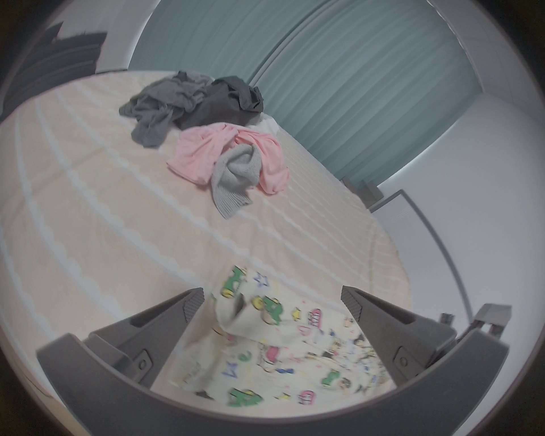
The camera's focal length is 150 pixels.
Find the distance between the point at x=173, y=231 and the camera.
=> 17.6 centimeters
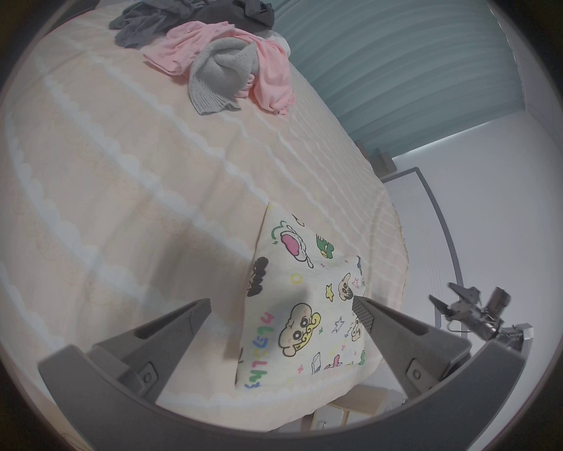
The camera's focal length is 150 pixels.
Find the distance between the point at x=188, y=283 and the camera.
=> 11.0 centimeters
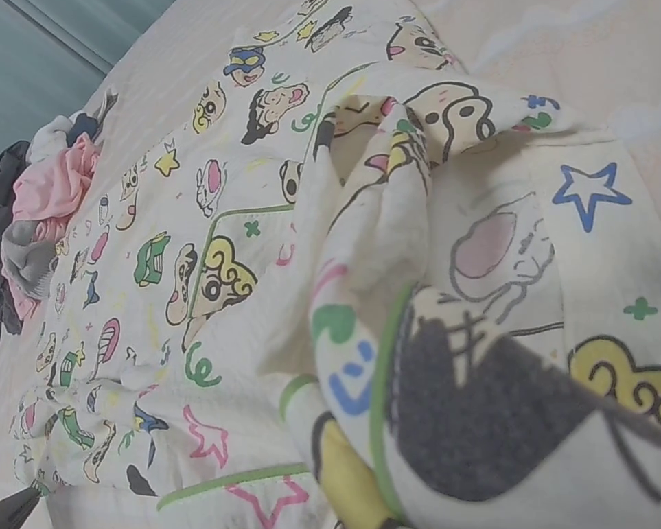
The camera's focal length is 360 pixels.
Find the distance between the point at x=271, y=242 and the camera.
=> 17.6 centimeters
